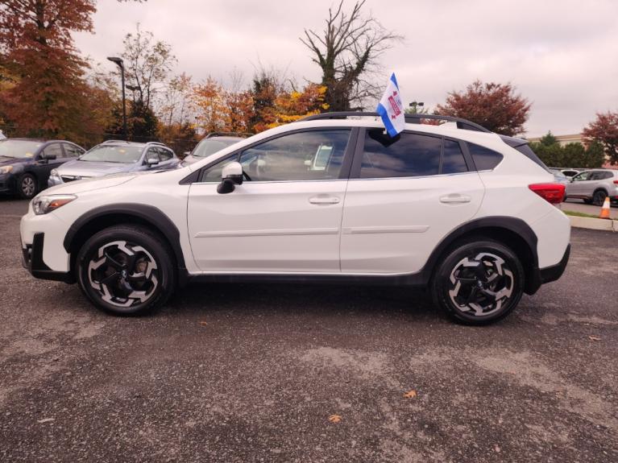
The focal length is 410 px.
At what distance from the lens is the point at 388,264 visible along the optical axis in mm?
3355

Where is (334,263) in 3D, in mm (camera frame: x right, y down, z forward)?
(210, 263, 3346)

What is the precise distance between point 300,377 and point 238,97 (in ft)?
84.0

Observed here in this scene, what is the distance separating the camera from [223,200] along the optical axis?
3.28 meters

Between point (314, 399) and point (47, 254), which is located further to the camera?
point (47, 254)

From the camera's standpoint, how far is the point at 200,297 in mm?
3939

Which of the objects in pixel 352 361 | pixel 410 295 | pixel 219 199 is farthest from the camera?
pixel 410 295

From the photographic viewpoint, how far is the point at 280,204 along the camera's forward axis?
326 cm

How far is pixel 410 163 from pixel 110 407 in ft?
8.81

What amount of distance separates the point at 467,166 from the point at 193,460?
9.37 feet

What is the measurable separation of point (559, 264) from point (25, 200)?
11.4m

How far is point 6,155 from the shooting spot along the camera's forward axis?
10188 millimetres

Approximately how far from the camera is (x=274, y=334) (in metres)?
3.18

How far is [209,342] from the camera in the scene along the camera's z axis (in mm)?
3006

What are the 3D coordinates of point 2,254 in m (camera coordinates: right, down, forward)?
(-3.91, 0.29, 5.23)

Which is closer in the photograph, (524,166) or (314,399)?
(314,399)

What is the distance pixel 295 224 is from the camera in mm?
3271

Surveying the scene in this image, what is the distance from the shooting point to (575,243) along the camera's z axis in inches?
286

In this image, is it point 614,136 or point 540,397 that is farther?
point 614,136

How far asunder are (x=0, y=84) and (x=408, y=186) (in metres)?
32.2

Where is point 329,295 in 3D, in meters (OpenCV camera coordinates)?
(0.20, 0.65, 4.12)

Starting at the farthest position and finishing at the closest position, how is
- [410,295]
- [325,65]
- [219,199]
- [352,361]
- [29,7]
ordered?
[325,65]
[29,7]
[410,295]
[219,199]
[352,361]

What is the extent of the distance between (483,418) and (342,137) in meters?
2.27
